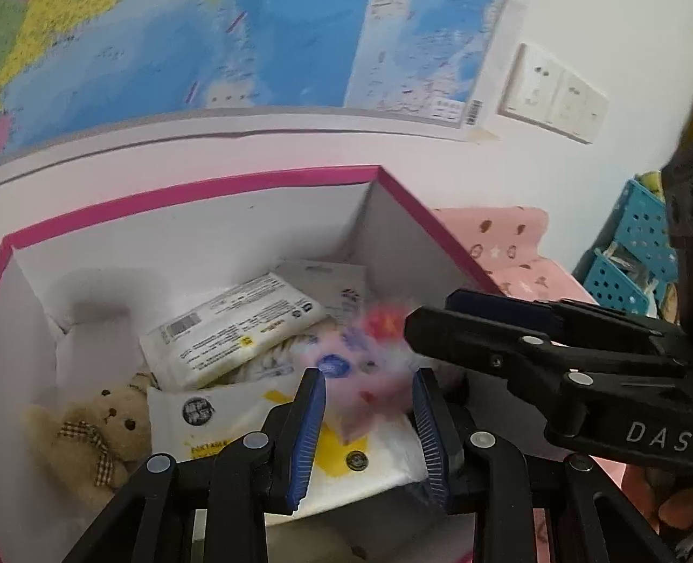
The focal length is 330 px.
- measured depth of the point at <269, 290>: 24.5 centimetres
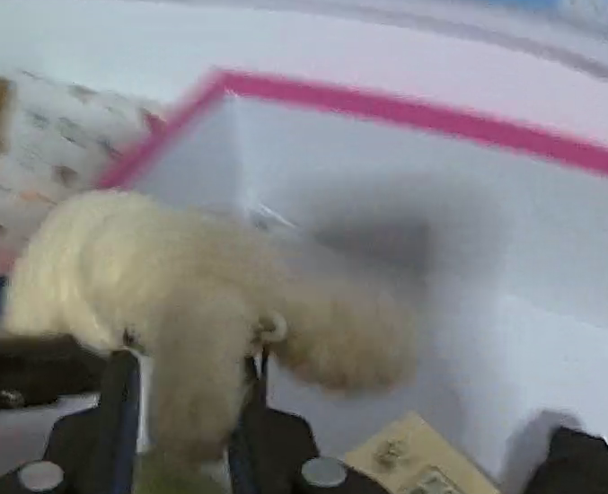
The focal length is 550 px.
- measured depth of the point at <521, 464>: 21.9 centimetres
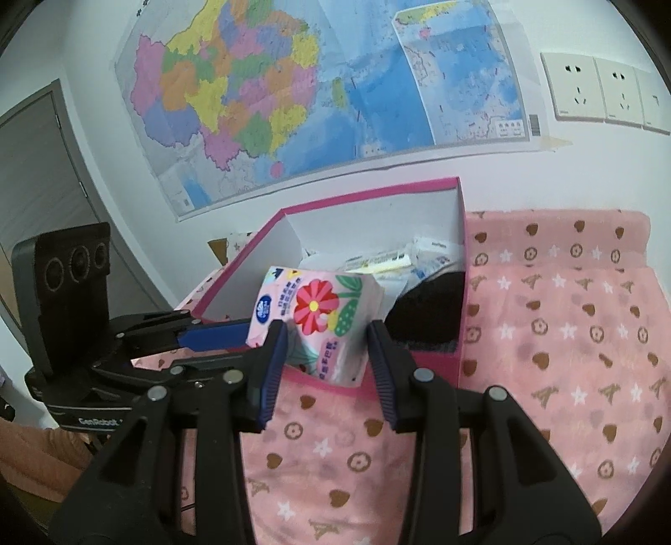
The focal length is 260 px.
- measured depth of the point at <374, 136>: 32.2 centimetres
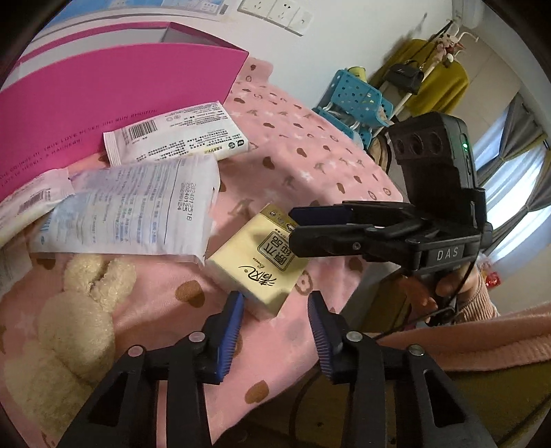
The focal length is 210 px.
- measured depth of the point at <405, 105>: 80.3 centimetres
